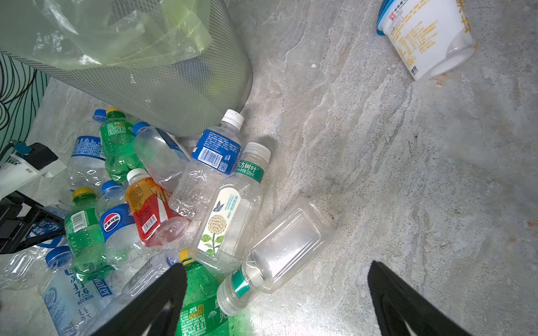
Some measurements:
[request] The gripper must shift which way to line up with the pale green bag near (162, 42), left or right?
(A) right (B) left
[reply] B
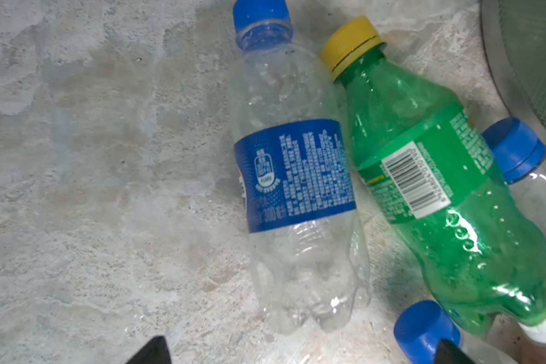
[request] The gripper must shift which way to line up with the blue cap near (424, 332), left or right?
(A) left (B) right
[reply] B
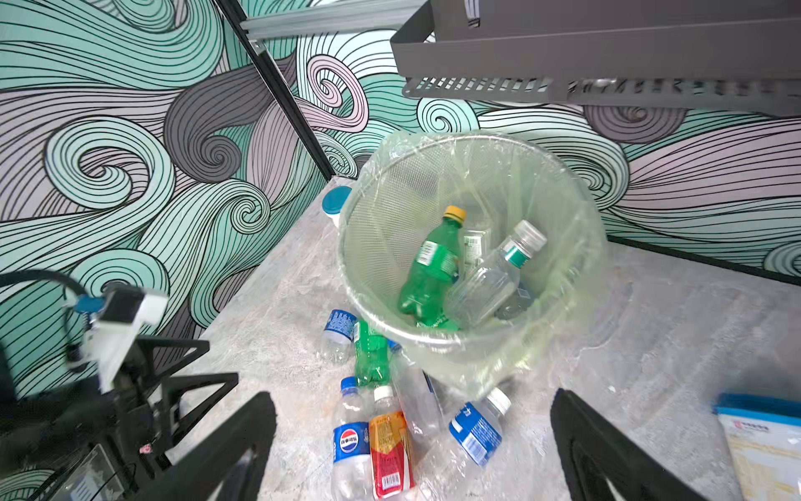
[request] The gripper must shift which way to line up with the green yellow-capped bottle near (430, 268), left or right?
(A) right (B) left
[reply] A
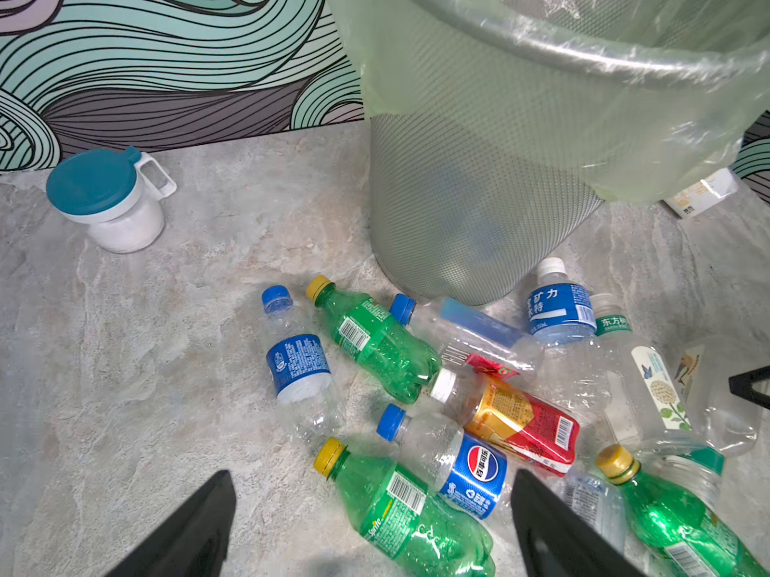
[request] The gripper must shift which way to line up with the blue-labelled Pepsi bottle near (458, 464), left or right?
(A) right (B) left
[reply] A
